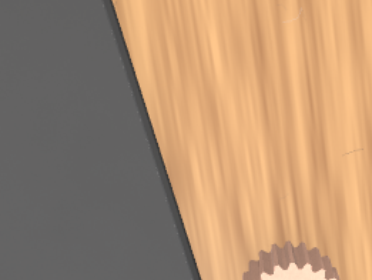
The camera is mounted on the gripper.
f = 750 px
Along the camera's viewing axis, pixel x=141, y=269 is 248 mm out.
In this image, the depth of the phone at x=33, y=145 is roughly 242 mm.
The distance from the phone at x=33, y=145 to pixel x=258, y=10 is 82 mm.
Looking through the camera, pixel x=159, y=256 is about 246 mm away.
